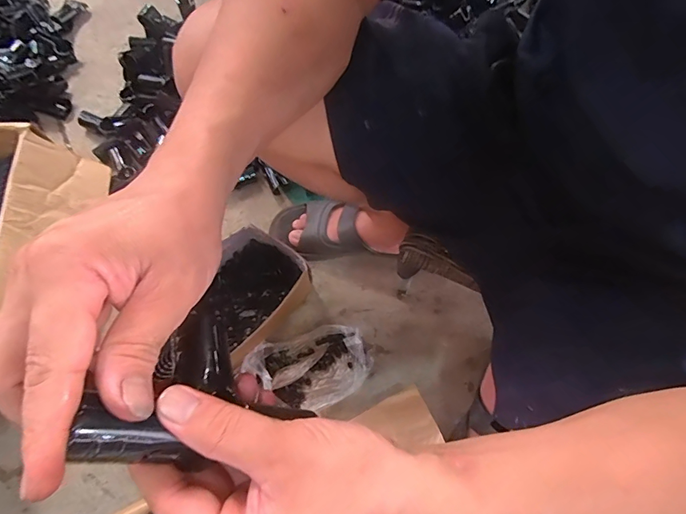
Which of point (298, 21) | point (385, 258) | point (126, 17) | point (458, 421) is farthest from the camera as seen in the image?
point (126, 17)

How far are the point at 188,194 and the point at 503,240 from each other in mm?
339

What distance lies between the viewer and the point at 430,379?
0.671m

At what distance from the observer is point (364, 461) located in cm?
19.1

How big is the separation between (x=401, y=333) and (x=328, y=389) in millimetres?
153

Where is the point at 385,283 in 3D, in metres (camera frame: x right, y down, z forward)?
(0.074, 0.047, 0.718)

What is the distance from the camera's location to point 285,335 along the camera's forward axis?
0.690 meters

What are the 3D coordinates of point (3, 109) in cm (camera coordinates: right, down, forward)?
(-63.7, -27.6, 80.8)

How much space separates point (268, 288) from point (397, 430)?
319 mm

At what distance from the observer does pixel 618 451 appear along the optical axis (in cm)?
22.1

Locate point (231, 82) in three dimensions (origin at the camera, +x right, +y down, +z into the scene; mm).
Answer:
(-68, -108, 263)

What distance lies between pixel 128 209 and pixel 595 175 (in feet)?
1.180

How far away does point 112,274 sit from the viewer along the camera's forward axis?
7.32 inches

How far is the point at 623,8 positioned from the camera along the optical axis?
9.11 inches

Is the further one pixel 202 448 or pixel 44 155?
pixel 44 155

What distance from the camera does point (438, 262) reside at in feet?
1.762

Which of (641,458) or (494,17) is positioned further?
(494,17)

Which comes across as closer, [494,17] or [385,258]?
[494,17]

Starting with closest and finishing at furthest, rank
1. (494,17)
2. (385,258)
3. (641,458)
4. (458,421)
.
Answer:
(641,458) < (494,17) < (458,421) < (385,258)

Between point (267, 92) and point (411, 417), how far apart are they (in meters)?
0.423

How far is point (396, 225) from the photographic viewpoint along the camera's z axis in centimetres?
65.5

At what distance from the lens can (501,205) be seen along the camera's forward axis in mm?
437

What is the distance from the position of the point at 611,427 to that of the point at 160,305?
258 millimetres
